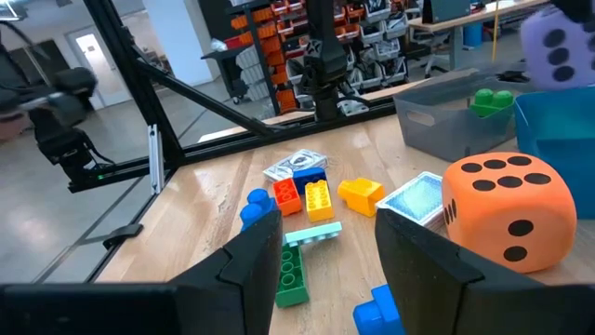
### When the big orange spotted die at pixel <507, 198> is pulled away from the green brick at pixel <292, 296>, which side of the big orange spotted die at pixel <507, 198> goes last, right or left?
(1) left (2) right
1

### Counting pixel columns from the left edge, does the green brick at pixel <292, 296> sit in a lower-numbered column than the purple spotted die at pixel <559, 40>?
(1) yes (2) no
1

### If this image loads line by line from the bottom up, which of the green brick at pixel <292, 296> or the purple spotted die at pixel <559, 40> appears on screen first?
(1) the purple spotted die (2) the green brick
2

